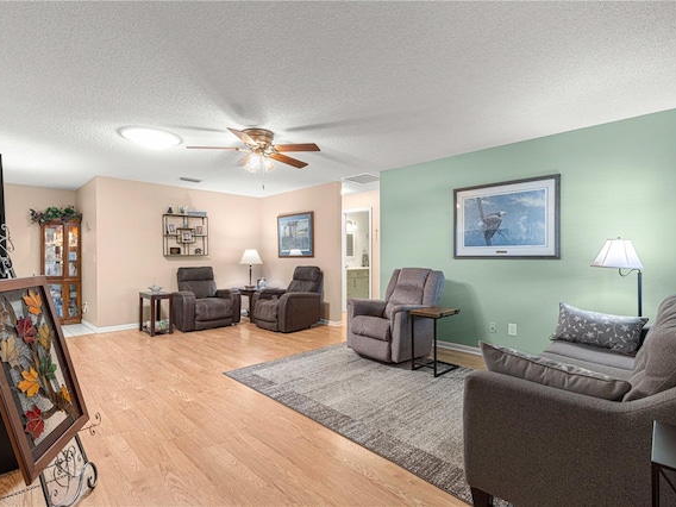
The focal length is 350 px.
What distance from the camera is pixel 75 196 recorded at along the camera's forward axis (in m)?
6.64

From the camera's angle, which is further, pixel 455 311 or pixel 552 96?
pixel 455 311

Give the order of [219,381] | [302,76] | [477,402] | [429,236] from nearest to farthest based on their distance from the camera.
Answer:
[477,402] < [302,76] < [219,381] < [429,236]

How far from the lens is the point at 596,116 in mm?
3045

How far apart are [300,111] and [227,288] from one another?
4.74 meters

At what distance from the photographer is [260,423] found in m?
2.50

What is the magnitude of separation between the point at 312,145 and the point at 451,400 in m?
2.48

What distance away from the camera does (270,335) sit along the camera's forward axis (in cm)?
529

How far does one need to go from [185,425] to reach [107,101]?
2573 mm

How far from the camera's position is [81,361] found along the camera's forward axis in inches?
160

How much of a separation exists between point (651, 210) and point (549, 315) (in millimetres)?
1317

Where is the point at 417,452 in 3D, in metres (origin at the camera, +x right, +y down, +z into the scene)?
(0.48, 1.20, 2.06)

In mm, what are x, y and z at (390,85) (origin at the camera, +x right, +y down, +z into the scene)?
(393, -1236, 2531)

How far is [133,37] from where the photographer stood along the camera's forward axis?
202cm

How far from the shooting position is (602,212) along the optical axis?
3244 millimetres

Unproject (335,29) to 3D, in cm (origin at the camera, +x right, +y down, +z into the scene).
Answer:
(-1, -124, 192)

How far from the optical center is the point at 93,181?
5588 millimetres

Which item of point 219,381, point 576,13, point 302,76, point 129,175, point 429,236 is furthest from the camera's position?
point 129,175

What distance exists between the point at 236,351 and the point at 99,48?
3.33 meters

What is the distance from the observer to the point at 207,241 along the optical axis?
6.72 metres

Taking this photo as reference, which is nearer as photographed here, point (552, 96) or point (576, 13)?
point (576, 13)

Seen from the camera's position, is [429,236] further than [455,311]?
Yes

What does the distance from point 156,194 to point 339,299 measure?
11.9 feet
